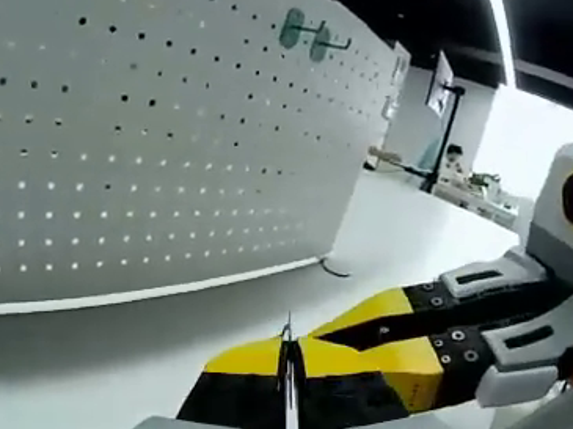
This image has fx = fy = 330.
The front-to-back separation from the spot at <412, 337> back to the pegboard at <80, 91> is 0.07 m.
Along the camera's viewing axis, the spot at <368, 269> is 0.60 m out.
Along the camera's viewing axis, the spot at <203, 117> is 0.29 m out.
